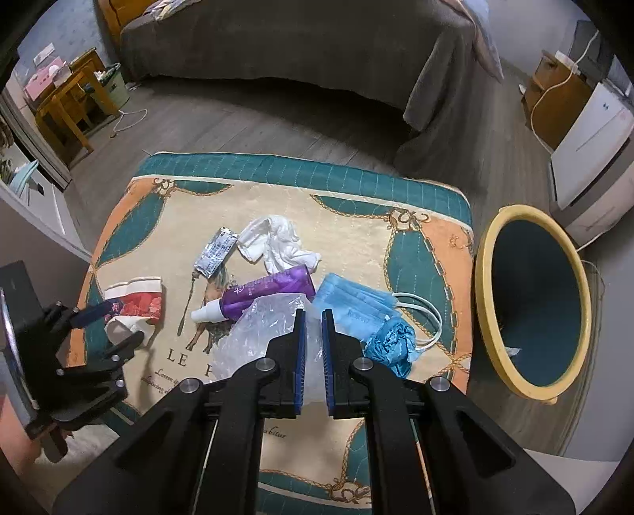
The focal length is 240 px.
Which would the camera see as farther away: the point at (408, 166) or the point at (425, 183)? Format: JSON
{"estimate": "point at (408, 166)"}
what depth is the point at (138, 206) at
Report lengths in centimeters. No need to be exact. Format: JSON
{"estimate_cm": 29}
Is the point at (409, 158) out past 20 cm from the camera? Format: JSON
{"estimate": true}
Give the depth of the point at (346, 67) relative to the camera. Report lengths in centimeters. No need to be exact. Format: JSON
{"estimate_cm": 47}
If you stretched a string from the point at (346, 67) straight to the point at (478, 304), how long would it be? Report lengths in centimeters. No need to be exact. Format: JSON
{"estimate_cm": 59}
